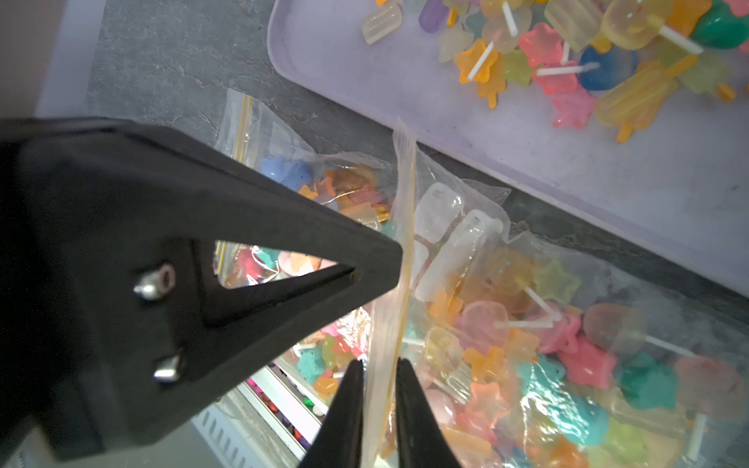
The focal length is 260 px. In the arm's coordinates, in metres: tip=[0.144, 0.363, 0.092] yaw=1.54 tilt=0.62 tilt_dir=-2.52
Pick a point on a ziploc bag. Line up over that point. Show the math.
Ziploc bag: at (349, 182)
Going straight down, the gripper lands at: (382, 370)
Error right in the image ≈ -0.050 m
Error up in the image ≈ 0.081 m
Image right, in the arm's axes = (cos(yaw), sin(yaw)) = (cos(1.54), sin(1.54)) = (0.031, 1.000)
Image up, in the arm's axes = (-sin(yaw), cos(yaw)) = (-1.000, 0.031)
Move = error right × image right + error up × image up = -0.050 × (0.031, 1.000) + 0.081 × (-1.000, 0.031) = (-0.083, -0.047) m
New position = tip + move = (0.144, 0.363) + (-0.083, -0.047) = (0.061, 0.316) m
Distance to move = √((-0.083)² + (-0.047)²) = 0.095 m
Lined up before moving (within 0.02 m)? 0.095 ≥ 0.02, so no
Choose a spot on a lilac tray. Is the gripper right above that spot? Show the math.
Lilac tray: at (661, 189)
Going straight down, the gripper lands at: (382, 370)
Error right in the image ≈ 0.112 m
Error up in the image ≈ 0.068 m
Image right, in the arm's axes = (cos(yaw), sin(yaw)) = (cos(1.54), sin(1.54)) = (0.031, 1.000)
Image up, in the arm's axes = (-sin(yaw), cos(yaw)) = (-1.000, 0.031)
Move = error right × image right + error up × image up = 0.112 × (0.031, 1.000) + 0.068 × (-1.000, 0.031) = (-0.065, 0.114) m
New position = tip + move = (0.144, 0.363) + (-0.065, 0.114) = (0.079, 0.477) m
Distance to move = √((-0.065)² + 0.114²) = 0.131 m
Lined up (within 0.02 m)? 0.131 ≥ 0.02, so no
